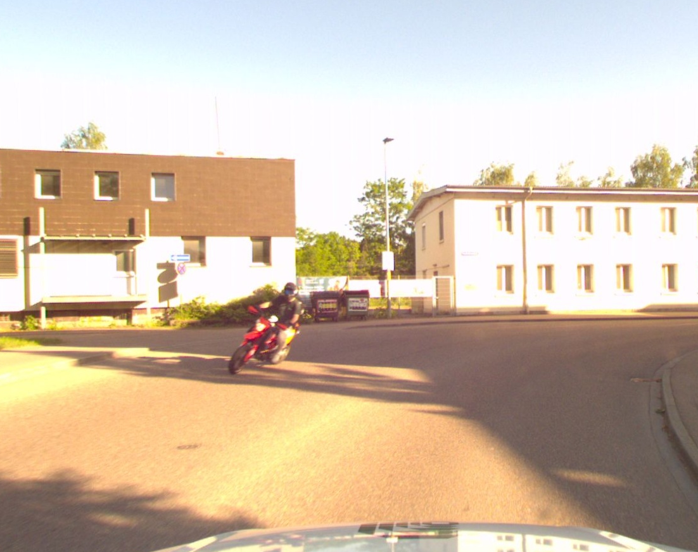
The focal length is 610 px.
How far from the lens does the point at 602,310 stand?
31300mm

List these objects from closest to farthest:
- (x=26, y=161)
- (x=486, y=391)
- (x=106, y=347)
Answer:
(x=486, y=391) < (x=106, y=347) < (x=26, y=161)

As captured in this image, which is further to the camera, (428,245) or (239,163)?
(428,245)

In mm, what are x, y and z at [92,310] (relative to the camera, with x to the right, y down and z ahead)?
(-10972, 1476, 27681)

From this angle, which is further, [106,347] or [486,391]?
[106,347]

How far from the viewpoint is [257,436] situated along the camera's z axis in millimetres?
6404

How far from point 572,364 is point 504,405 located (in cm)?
507

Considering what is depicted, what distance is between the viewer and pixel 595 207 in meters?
31.5

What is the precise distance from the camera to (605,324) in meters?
25.4

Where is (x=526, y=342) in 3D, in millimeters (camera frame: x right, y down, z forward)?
(5248, 1921, 17496)

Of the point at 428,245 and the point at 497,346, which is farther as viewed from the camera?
the point at 428,245

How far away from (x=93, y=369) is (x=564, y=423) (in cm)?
868

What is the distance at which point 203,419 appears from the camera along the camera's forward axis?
7425 mm

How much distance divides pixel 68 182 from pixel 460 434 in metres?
25.4

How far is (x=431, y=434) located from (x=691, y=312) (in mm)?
30893

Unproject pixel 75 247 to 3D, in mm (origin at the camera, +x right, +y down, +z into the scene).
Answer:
(-11396, -1173, 27113)

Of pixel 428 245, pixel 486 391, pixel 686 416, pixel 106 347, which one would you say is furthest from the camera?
pixel 428 245

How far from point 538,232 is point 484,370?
21.8 meters

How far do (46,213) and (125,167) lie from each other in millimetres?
3719

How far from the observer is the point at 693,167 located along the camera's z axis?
220 feet

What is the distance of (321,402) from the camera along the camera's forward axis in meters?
8.32

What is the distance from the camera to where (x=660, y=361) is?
42.4 ft

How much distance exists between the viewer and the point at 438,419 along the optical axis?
7.27 meters
